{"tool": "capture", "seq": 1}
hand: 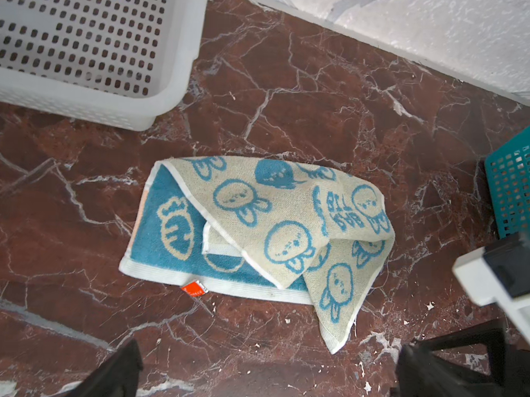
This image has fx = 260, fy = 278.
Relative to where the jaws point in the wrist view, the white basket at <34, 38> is 4.5 in up.
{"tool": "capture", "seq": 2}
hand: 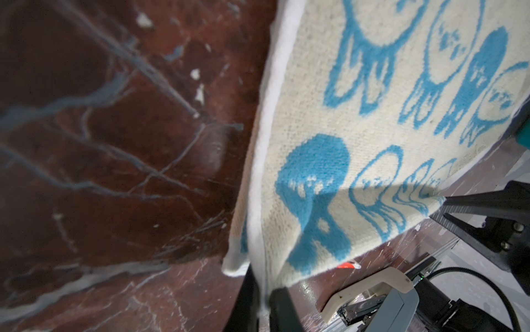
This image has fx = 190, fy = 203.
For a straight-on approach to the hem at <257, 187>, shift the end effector 0.1 in to the left and 1.9 in up.
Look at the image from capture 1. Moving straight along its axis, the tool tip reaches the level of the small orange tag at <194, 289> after 5.8 in.
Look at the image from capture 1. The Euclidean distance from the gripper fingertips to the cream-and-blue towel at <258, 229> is 7.0 in.
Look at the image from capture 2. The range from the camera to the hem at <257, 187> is 2.9 in.
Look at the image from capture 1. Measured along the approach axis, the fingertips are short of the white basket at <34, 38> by 10.4 in.
